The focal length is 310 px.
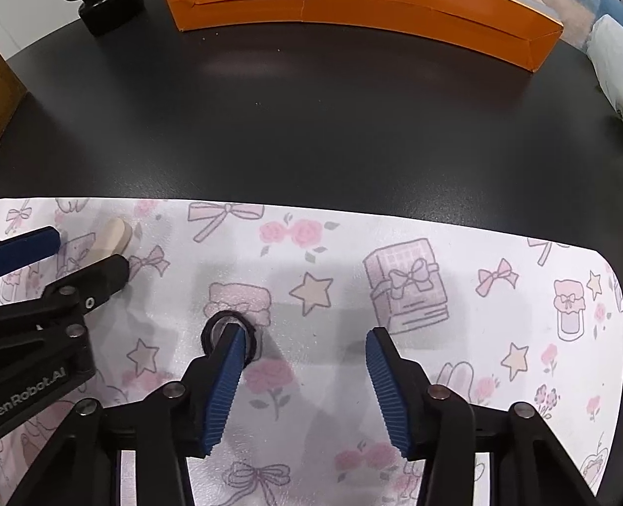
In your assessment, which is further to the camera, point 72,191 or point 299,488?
point 72,191

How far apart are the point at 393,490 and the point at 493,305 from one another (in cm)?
10.5

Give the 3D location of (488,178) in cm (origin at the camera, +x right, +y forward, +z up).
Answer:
(10.6, 15.6, 4.4)

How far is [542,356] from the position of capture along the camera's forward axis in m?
0.124

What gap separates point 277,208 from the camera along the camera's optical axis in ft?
0.495

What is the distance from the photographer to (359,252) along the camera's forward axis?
0.470 ft

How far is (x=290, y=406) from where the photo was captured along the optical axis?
0.122m

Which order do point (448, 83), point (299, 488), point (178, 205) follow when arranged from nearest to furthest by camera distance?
point (299, 488), point (178, 205), point (448, 83)

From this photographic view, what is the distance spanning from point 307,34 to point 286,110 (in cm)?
9.2

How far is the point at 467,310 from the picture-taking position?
0.134 meters

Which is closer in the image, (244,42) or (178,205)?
(178,205)

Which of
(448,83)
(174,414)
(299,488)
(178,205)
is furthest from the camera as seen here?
(448,83)

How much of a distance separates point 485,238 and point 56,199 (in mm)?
278

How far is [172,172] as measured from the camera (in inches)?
6.28

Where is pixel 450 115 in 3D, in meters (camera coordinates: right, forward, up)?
(0.092, 0.170, 0.090)

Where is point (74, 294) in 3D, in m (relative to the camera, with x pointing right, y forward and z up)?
(-0.093, 0.092, -0.016)

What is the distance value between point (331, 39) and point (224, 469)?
287mm

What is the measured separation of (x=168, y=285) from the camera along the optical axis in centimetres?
14.0

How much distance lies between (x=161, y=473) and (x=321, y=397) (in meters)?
0.088

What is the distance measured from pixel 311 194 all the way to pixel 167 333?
0.101 m

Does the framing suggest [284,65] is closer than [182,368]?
No

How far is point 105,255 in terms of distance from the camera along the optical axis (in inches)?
5.71

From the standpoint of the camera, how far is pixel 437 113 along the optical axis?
171mm
